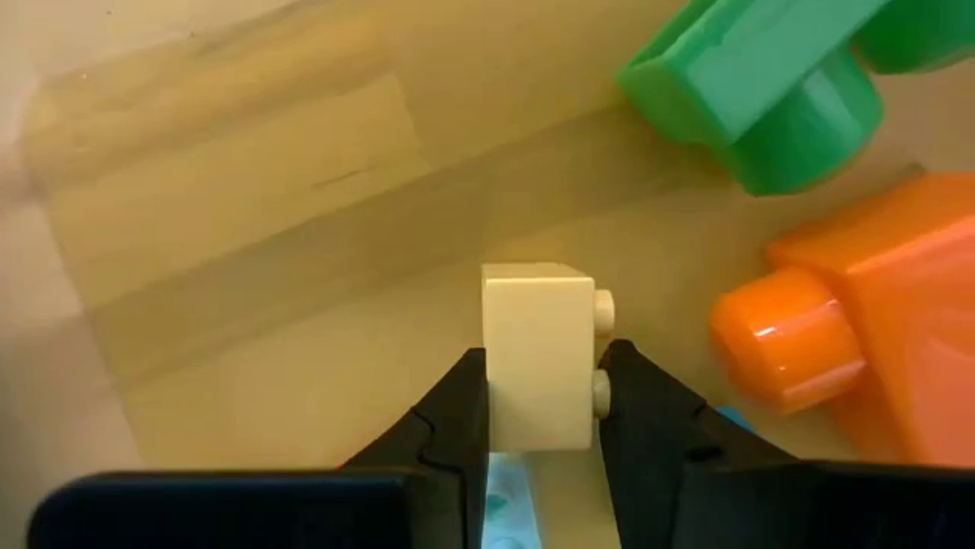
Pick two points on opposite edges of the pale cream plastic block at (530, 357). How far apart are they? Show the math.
True size ≈ 1.9 cm
Opposite edges: (486, 357), (593, 357)
Size in the image = 593 - 486 = 107 px
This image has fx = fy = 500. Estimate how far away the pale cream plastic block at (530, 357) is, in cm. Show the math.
Depth = focal length × true size / size in the image = 500 × 1.9 / 107 = 8.9 cm
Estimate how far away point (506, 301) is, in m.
0.088
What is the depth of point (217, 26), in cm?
11.0
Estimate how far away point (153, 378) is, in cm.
13.1
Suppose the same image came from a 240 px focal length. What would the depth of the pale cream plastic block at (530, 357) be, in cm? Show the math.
Depth = focal length × true size / size in the image = 240 × 1.9 / 107 = 4.3 cm
